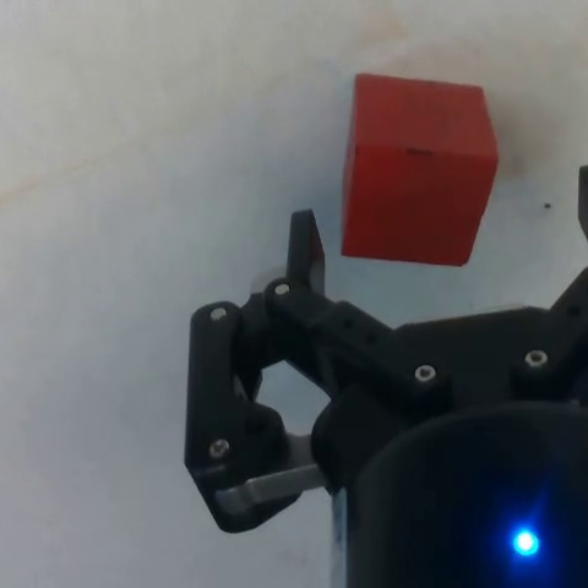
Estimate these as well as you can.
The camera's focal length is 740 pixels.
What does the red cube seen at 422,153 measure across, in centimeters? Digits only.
4.9
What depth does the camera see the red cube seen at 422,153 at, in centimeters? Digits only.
24.3
